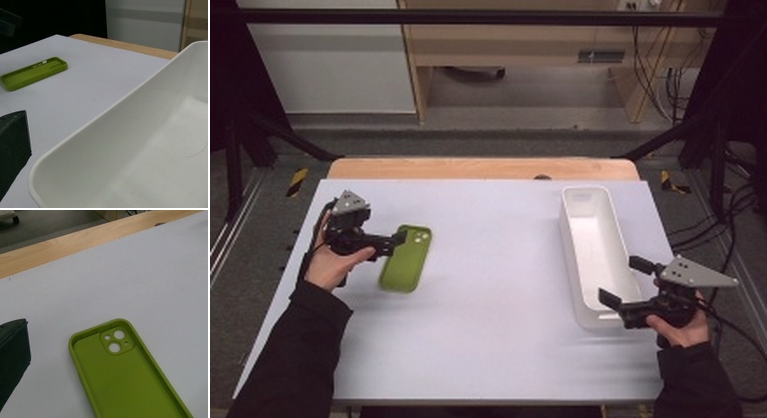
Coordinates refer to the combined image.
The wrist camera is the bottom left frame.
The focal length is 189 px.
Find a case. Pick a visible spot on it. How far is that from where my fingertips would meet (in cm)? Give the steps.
Where the fingertips would meet: pixel (117, 326), depth: about 11.4 cm
Case: pixel (129, 375), depth: about 19.2 cm
Ahead = object depth - fingertip depth = 19.2 - 11.4 = 7.8 cm
Right of the fingertips: about 2.0 cm
Down from the fingertips: about 5.5 cm
Total distance = sqrt(ahead^2 + right^2 + down^2) = sqrt(7.8^2 + 2.0^2 + 5.5^2) = 9.8 cm
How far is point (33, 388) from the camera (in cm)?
18.4
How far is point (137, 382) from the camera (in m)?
0.19
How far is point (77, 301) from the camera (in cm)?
25.6
